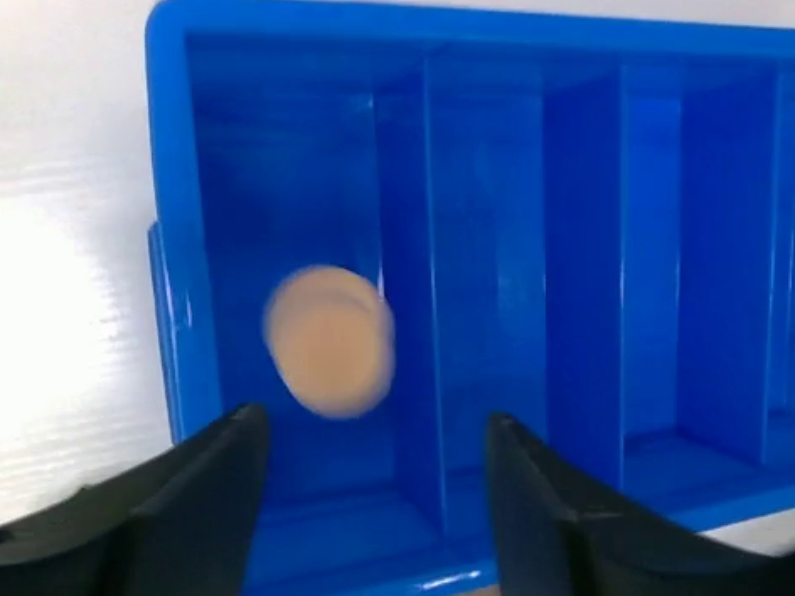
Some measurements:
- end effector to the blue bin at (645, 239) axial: 176 mm
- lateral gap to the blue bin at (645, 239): 131 mm to the right
